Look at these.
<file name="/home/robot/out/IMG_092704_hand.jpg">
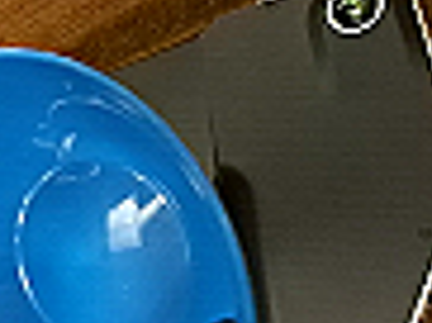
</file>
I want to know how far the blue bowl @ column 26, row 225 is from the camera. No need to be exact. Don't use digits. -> Seven inches
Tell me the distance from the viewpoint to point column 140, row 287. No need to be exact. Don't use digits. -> Seven inches
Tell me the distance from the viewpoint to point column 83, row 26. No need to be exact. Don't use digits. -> Thirty-six inches
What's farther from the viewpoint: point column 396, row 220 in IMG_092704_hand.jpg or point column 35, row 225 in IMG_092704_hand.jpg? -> Point column 396, row 220 in IMG_092704_hand.jpg
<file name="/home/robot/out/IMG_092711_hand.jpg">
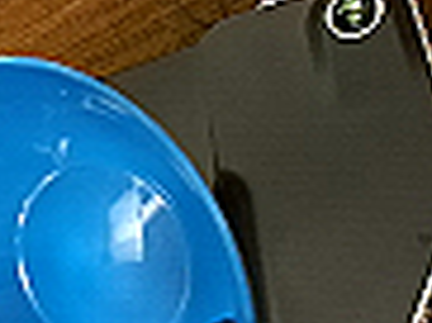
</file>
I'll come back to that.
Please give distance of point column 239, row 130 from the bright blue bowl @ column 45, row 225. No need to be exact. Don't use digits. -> Thirteen inches
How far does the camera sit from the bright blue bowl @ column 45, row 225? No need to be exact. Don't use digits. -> Seven inches
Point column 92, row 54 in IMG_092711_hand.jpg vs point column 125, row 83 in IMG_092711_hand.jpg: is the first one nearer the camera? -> No
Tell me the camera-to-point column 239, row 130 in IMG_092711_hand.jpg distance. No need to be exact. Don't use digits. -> Nineteen inches
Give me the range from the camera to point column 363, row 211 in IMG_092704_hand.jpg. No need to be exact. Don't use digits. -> Sixteen inches
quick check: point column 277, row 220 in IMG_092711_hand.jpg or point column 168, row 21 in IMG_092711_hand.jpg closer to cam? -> Point column 277, row 220 in IMG_092711_hand.jpg
